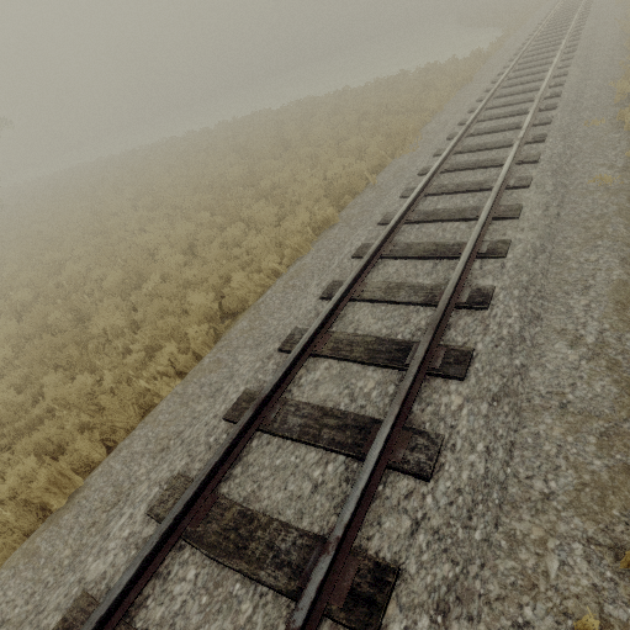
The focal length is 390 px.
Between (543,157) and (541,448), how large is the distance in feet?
22.9

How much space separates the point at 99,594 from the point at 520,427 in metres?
4.09

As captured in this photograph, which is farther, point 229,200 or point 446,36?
point 446,36

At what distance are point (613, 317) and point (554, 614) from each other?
3286 millimetres

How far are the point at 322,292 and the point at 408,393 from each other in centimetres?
266

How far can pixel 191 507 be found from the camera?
147 inches

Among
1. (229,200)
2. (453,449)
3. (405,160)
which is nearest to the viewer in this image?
(453,449)

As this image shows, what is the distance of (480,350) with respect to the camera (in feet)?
14.3

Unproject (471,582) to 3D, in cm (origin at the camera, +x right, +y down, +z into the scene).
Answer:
(114, 194, 272)

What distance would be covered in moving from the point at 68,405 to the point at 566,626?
22.6 feet

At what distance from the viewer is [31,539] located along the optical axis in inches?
172

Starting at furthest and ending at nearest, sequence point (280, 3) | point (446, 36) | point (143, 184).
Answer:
point (280, 3), point (446, 36), point (143, 184)

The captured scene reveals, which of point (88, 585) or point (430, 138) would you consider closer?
point (88, 585)

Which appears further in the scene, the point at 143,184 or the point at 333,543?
the point at 143,184

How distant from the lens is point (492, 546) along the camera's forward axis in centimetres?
290

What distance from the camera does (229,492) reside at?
3.84 metres

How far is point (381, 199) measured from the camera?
30.5 ft

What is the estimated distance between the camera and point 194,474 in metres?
4.17

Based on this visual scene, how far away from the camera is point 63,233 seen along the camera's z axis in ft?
53.6

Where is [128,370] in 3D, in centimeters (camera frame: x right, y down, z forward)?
(-309, 94, 663)
